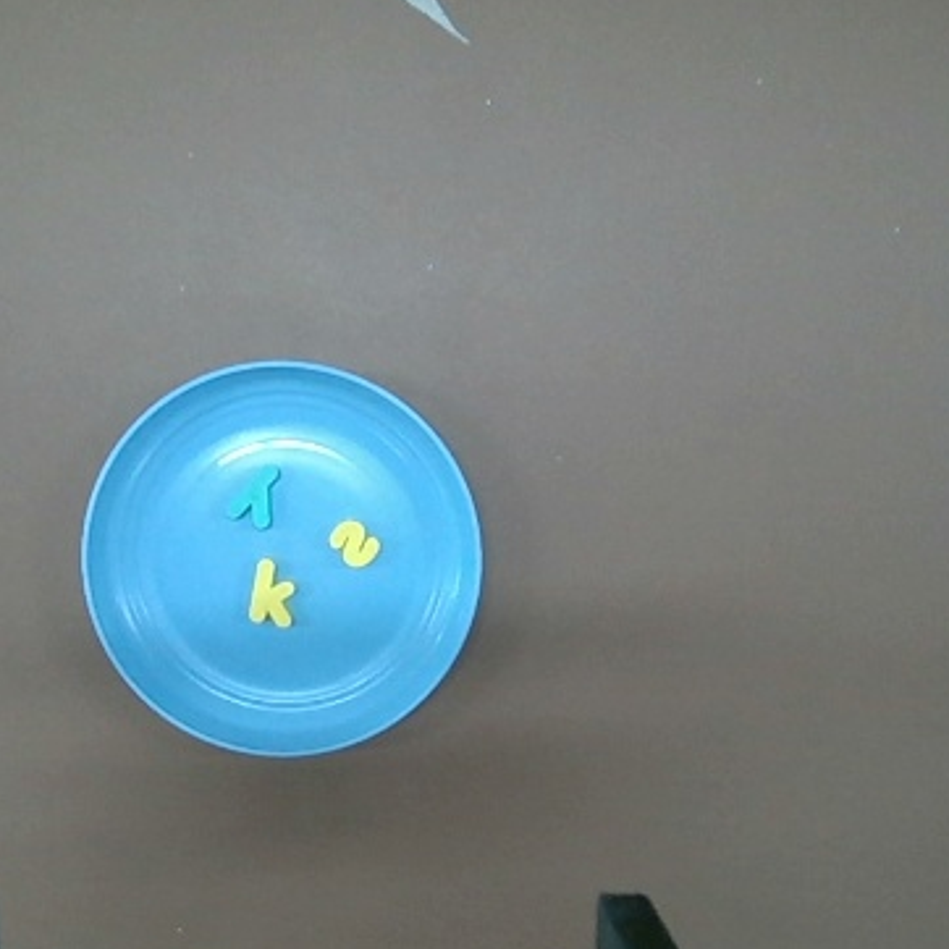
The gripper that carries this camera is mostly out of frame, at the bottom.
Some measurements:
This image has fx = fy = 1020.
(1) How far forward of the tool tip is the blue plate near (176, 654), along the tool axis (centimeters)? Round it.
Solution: 36 centimeters
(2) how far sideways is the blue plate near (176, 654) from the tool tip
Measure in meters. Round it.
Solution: Left 0.09 meters
